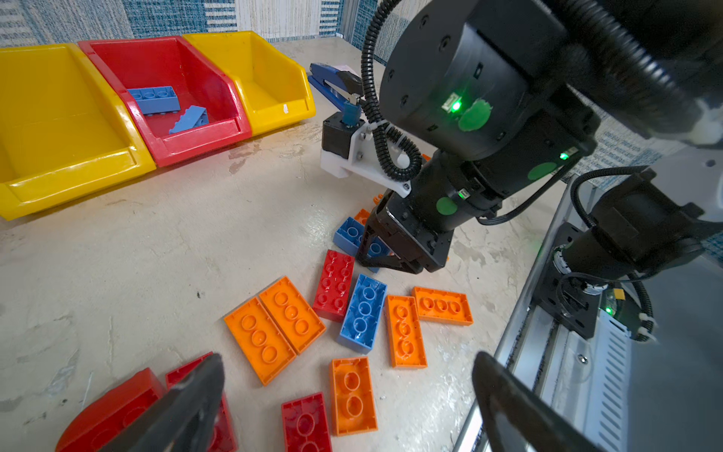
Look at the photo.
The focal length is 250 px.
Does the TCP fall short of the orange brick at <264, 345> after 0.06 m along its heading? Answer in JSON.
Answer:
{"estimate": true}
How far into the scene is the blue brick at <357, 335>, counting from the camera? [m] Answer in JSON.
Answer:
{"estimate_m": 0.235}
What is the lateral distance, with direction, from the gripper tips to the orange brick at <264, 345>? [m] Answer in JSON. Positive means right.
Answer:
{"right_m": -0.070}
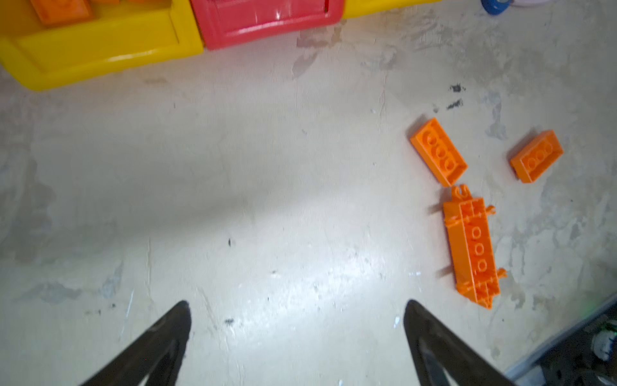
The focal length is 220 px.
Does the TCP fall short of the small orange studded plastic brick at <431, 142> after 0.08 m along its heading? Answer in JSON.
Answer:
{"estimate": true}
How far into the scene is the small orange lego at <478, 275>, counting from the camera? [m] Answer in JSON.
Answer:
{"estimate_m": 0.226}
What is the lateral distance, with direction, from the gripper tips to the small orange studded plastic brick at <431, 142>? [m] Answer in JSON. Positive means right.
Answer:
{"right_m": 0.148}
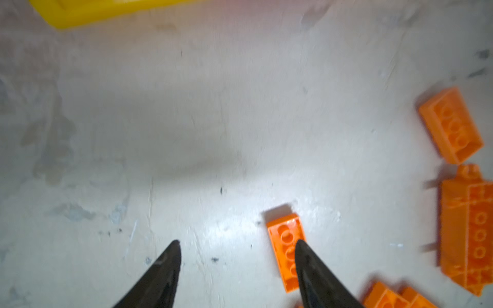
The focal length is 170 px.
Does the TCP fall short of the yellow open-topped plastic bin at <64, 13> after 0.1 m along its heading? Answer in JSON.
Answer:
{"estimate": false}
How far into the scene is the small orange studded plastic brick at <285, 228>, counting from the camera? [m] Answer in JSON.
Answer:
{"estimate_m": 0.162}
What is the lateral distance, with direction, from the gripper tips to the yellow open-topped plastic bin at <64, 13>? [m] Answer in JSON. Use signs: + is right.
Answer:
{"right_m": -0.114}
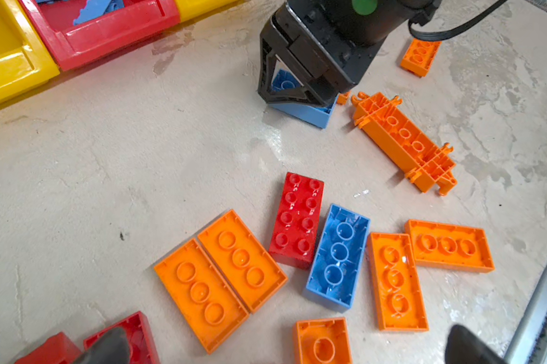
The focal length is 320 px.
Does the TCP fall short of the blue brick at <340, 249> after 0.2 m along its heading? Answer in JSON.
Answer:
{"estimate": false}
How far into the scene is the orange brick at <212, 309>, counting from the camera? [m] Answer in JSON.
Answer:
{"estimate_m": 0.212}
What is the lateral distance, with direction, from the gripper tips to the blue brick at <340, 249>? [m] Answer in JSON. Positive means right.
Answer:
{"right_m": 0.042}
